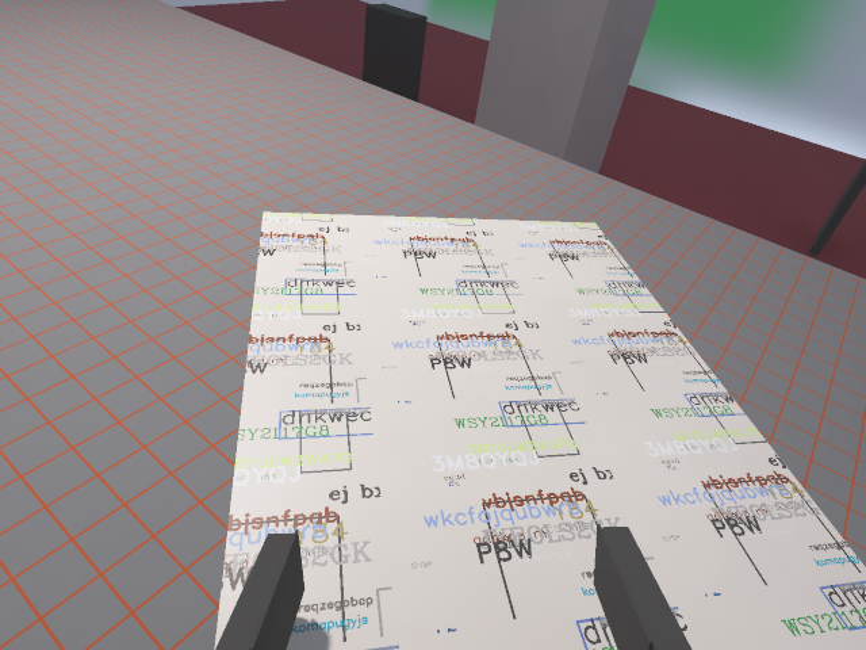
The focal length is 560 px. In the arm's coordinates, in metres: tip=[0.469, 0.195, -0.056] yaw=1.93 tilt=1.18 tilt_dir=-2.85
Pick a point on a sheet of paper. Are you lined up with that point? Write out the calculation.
Sheet of paper: at (506, 448)
Spot straight below the gripper: (436, 595)
Offset right in the image ~ 0.027 m
Offset up in the image ~ 0.056 m
Image right, in the arm's axes = (cos(yaw), sin(yaw)) = (cos(1.93), sin(1.93)) = (-0.352, 0.936)
Image up, in the arm's axes = (-sin(yaw), cos(yaw)) = (-0.936, -0.352)
Move = offset right * image right + offset up * image up = 0.027 * (-0.352, 0.936) + 0.056 * (-0.936, -0.352) = (-0.062, 0.006) m
New position = tip + move = (0.469, 0.195) + (-0.062, 0.006) = (0.407, 0.201) m
Distance to move = sqrt((-0.062)**2 + 0.006**2) = 0.062 m
Lined up (within 0.02 m)? 0.062 >= 0.02, so no
